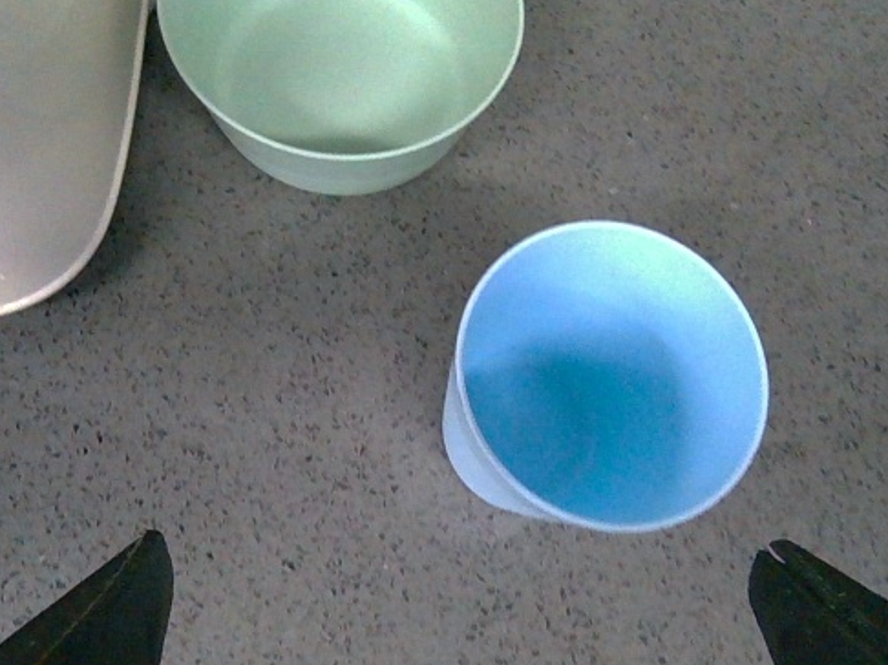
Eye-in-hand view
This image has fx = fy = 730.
need to line up on the mint-green bowl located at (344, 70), how much each way
Use centimetres. Format: JSON Count right and up as positive.
Answer: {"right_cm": -3, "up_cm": 4}
From this vantage point, how far off is the mint-green bowl (centimetres)? Format: JSON
Answer: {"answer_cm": 28}
